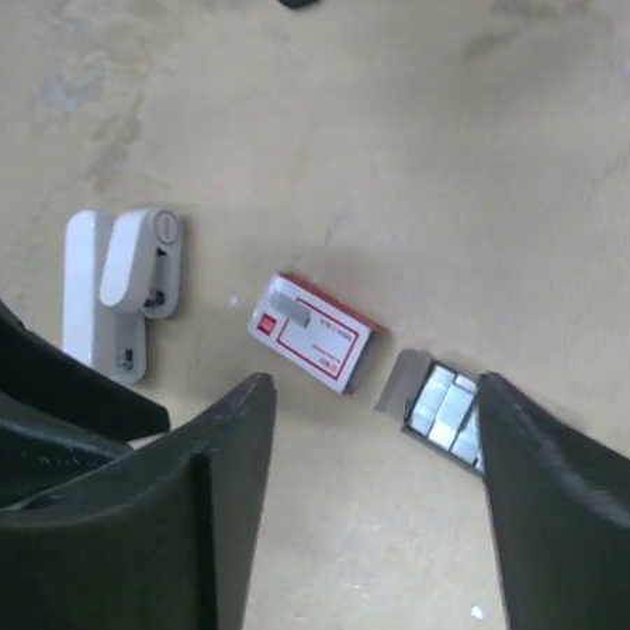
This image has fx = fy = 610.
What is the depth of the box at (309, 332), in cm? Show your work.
Actual size ≈ 3.9 cm
Endpoints: (292, 361), (332, 296)
Size in pixels = √((332 − 292)² + (361 − 296)²) = 76 px
Depth = focal length × actual size ÷ size in pixels = 610 × 3.9 ÷ 76 = 31.3 cm
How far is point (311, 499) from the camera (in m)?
0.325
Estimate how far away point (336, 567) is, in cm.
31.5
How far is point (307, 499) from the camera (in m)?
0.326
